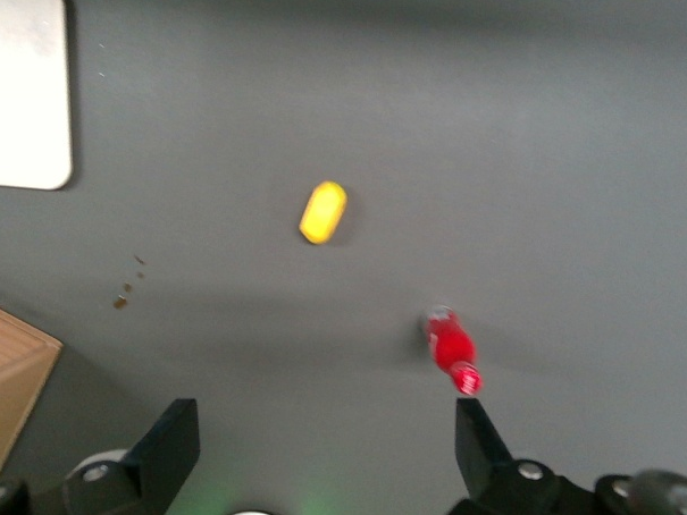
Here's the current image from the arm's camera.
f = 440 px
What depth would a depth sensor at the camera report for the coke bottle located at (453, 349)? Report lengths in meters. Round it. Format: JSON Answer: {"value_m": 0.50}
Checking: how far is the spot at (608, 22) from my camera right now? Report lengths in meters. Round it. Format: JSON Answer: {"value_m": 0.55}
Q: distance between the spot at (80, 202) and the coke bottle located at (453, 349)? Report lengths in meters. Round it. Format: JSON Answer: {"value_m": 0.54}
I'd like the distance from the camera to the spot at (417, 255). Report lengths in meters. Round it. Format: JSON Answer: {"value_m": 0.61}
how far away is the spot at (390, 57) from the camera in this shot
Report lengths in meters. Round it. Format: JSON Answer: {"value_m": 0.57}
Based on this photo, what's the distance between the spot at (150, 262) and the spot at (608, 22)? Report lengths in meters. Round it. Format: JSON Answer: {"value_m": 0.69}
